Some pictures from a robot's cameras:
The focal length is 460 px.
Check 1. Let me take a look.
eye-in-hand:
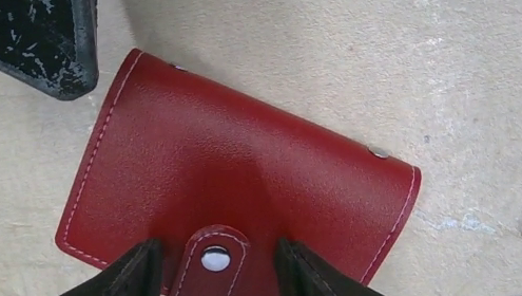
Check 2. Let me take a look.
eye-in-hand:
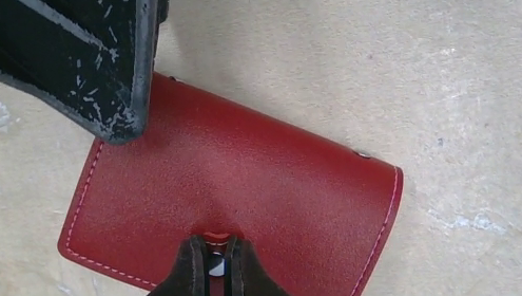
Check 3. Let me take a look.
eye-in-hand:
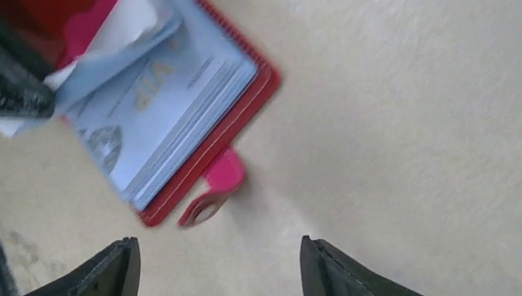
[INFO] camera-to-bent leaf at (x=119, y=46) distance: 17.8 cm
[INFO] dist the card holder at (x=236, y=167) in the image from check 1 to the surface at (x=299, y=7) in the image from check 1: 5.8 cm
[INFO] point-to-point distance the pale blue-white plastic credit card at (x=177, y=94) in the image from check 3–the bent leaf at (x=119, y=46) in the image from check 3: 3.3 cm
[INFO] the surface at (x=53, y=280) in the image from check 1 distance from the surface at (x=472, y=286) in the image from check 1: 16.4 cm
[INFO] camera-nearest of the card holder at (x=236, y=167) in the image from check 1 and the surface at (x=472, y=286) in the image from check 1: the card holder at (x=236, y=167) in the image from check 1
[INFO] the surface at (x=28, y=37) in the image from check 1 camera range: 9.7 cm
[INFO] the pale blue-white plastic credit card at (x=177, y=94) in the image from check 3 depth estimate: 19.8 cm
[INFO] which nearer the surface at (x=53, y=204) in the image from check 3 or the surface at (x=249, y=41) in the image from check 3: the surface at (x=249, y=41) in the image from check 3
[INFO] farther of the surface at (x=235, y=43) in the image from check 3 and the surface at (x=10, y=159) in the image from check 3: the surface at (x=10, y=159) in the image from check 3
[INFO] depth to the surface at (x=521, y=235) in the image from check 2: 18.6 cm
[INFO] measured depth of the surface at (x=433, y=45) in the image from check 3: 17.5 cm
